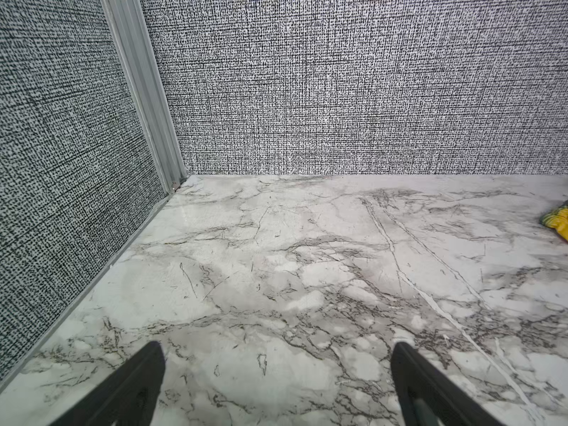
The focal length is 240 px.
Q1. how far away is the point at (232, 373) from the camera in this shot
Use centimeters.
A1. 19.4 cm

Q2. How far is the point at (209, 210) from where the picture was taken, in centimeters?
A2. 38.9 cm

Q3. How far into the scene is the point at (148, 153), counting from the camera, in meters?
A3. 0.479 m

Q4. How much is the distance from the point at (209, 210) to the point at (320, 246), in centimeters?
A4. 19.3 cm

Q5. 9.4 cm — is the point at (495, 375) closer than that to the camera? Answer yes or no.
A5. No

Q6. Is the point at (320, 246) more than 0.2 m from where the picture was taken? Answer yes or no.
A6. Yes

